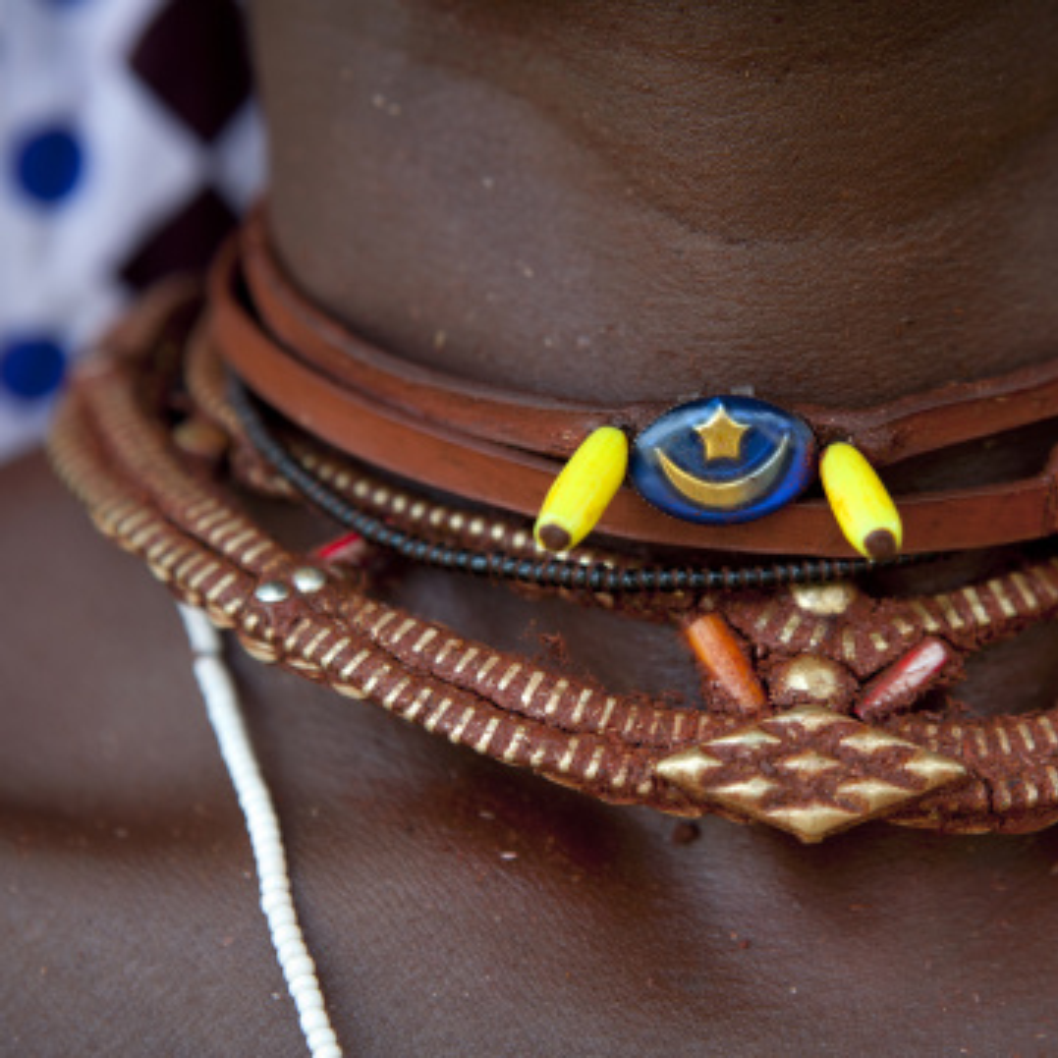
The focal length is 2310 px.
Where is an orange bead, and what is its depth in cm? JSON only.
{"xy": [726, 661], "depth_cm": 25.8}
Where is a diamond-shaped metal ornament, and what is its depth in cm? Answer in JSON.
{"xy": [808, 773], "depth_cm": 24.8}
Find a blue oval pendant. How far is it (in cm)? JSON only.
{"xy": [723, 461], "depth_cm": 24.8}
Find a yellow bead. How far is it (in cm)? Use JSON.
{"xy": [582, 490], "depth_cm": 24.4}
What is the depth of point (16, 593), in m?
0.305
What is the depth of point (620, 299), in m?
0.259
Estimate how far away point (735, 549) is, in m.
0.257
